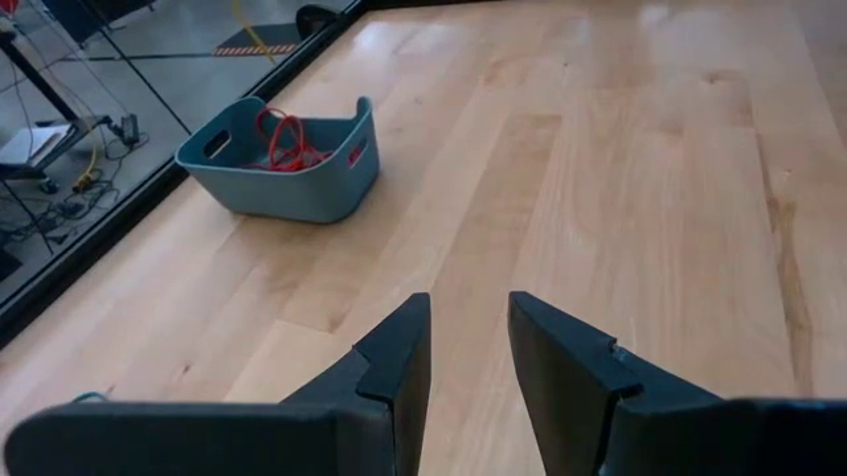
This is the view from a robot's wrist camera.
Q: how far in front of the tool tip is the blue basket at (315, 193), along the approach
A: Around 20.3 centimeters forward.
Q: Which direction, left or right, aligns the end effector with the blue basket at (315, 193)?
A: For the blue basket at (315, 193), it's left.
